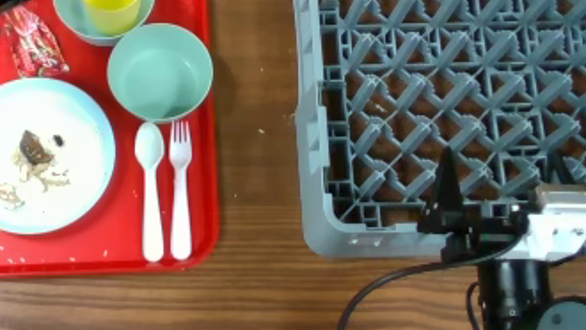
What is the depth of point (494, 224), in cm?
68.4
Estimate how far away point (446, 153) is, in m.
0.733
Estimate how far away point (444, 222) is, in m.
0.687
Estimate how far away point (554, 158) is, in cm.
73.2
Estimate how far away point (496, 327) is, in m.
0.674
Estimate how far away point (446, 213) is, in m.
0.687
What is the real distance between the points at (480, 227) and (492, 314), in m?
0.075
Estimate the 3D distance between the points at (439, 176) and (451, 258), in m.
0.075
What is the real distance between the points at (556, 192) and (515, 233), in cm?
9.3
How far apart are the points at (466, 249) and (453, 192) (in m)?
0.050
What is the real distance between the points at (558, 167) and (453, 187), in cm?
10.4
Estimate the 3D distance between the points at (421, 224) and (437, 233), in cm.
2.2
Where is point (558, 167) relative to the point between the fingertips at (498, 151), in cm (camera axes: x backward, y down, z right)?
1.9, 1.4, 4.7
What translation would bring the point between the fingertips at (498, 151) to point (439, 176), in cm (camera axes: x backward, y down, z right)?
0.3, 2.3, -5.5
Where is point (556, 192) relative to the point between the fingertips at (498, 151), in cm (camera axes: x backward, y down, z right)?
0.2, 3.7, 5.3
